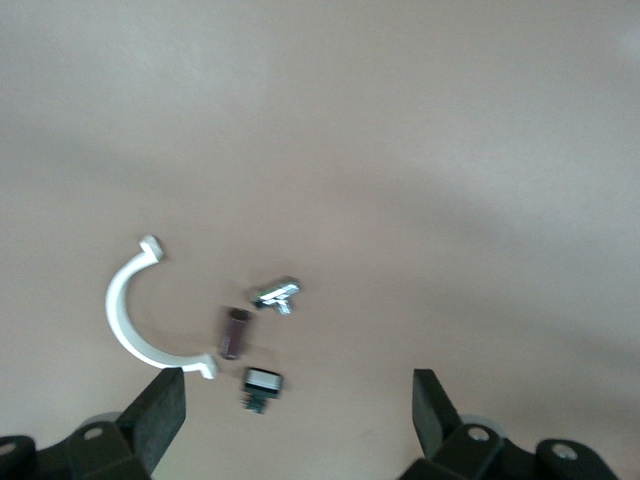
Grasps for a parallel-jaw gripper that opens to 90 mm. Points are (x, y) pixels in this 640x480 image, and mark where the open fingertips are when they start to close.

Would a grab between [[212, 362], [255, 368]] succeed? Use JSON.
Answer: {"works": false, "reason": "misses"}

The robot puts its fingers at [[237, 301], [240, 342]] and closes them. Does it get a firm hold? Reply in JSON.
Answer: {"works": false, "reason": "finger_hits_object"}

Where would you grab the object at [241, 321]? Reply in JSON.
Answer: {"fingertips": [[218, 327], [254, 336]]}

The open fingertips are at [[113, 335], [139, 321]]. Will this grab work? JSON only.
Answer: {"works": true}

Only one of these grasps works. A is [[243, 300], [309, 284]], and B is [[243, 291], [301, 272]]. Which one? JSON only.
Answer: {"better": "A", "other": "slips"}

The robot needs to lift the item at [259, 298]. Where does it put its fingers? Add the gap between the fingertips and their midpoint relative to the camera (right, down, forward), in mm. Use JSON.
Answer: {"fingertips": [[270, 277], [286, 316]], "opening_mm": 59, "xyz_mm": [-57, 68, 498]}

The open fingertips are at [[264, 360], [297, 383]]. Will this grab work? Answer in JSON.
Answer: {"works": false, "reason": "slips"}

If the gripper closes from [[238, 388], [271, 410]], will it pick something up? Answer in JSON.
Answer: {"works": true}

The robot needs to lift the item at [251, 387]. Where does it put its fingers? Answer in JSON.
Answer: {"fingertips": [[239, 388], [286, 391]]}

